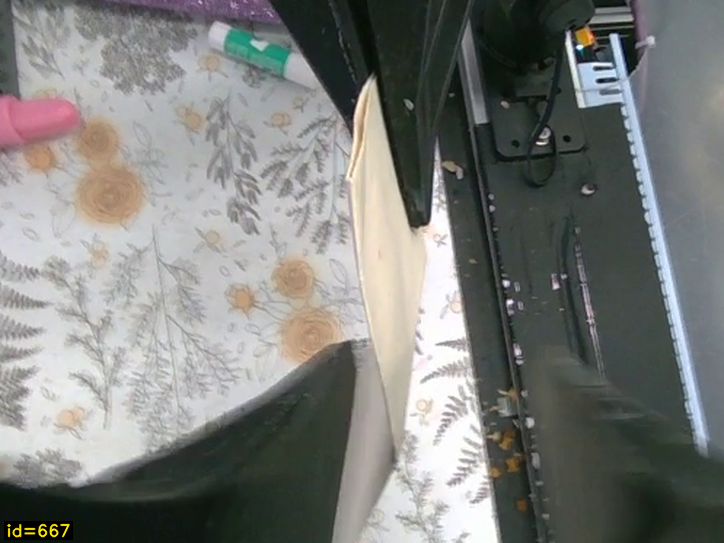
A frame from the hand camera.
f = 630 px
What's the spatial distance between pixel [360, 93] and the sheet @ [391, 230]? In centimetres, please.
3.8 centimetres.
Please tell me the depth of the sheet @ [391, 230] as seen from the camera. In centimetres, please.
17.2 centimetres.
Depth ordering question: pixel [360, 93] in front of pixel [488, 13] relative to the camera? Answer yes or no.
Yes.
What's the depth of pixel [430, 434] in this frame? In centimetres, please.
42.7 centimetres.
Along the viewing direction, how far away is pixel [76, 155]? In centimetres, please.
47.3 centimetres.
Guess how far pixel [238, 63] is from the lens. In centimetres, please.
48.5 centimetres.
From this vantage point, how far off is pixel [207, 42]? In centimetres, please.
48.9 centimetres.
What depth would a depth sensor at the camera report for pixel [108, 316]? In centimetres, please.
44.9 centimetres.
